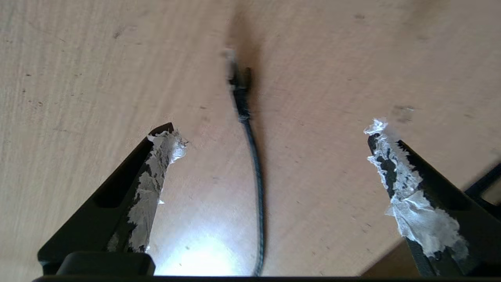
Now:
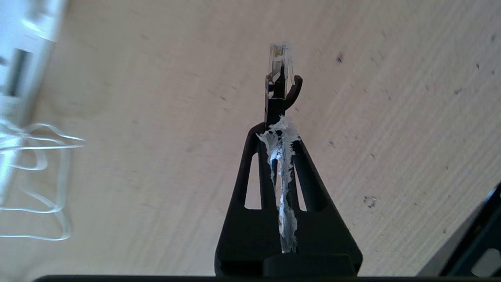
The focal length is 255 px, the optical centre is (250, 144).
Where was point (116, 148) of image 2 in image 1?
out of view
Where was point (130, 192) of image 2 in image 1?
[26, 105]
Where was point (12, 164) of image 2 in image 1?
out of view
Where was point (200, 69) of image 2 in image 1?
out of view
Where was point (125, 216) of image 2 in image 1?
[30, 144]
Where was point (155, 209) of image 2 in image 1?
[74, 130]
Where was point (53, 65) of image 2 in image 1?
out of view
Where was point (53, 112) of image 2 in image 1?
out of view
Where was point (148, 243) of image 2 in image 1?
[75, 179]
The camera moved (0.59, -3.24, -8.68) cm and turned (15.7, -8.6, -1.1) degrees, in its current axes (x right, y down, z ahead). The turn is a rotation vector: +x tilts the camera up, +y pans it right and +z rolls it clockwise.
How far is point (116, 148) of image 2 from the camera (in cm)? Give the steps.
Same point in image 1: out of view, so can't triangulate
Depth ≈ 28.6 cm
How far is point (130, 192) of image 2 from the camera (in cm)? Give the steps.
Same point in image 1: (26, 105)
Lens distortion: small
Corrected for the turn = (26, 105) rotated by (-15.7, 8.6, 1.1) degrees = (87, 172)
Parallax in x = 87 - 130 = -43 px
Pixels from centre = 87 - 250 = -163 px
Depth = (focal length · move right - pixels from centre · move ahead) / parallax = (255 · 0.59 - (-163) · (-8.68)) / (-43) = (150.45 - 1414.84) / (-43) = -1264.39 / (-43) = 29.4 cm
